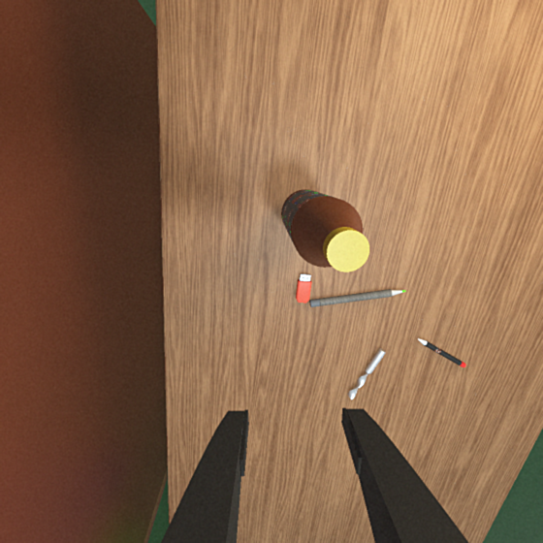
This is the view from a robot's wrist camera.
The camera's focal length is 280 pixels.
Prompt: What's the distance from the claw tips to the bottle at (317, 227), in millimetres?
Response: 141mm

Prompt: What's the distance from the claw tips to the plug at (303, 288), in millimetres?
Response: 287mm

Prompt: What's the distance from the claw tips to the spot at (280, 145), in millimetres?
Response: 323mm

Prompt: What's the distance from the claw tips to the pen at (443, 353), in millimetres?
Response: 432mm

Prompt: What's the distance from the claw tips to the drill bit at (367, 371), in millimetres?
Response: 377mm

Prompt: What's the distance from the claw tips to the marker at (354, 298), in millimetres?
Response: 311mm

